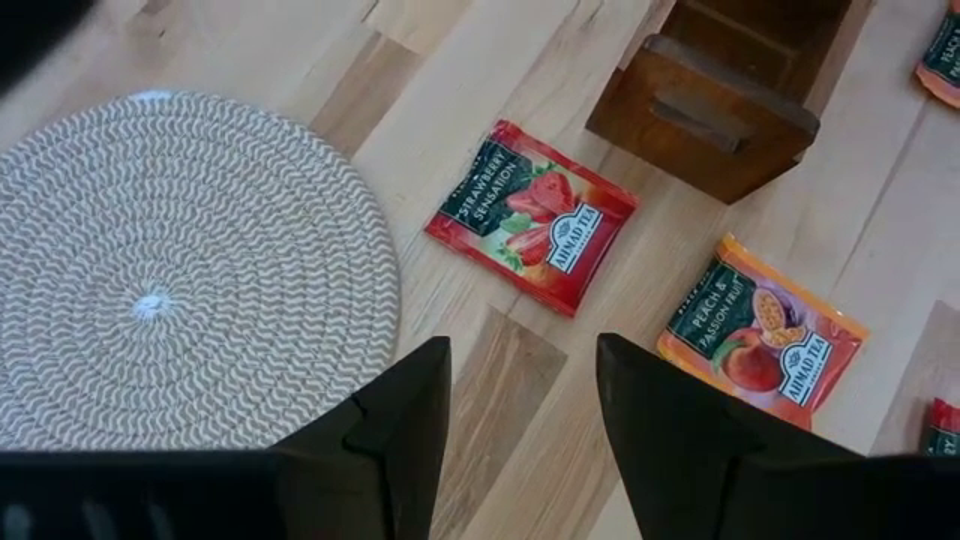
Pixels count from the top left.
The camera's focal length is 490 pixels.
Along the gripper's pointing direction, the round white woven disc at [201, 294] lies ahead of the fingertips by 8.9 cm.
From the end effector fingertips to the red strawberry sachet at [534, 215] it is 11.7 cm.
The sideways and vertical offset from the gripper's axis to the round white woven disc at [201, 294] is 12.7 cm to the left and 2.1 cm down.
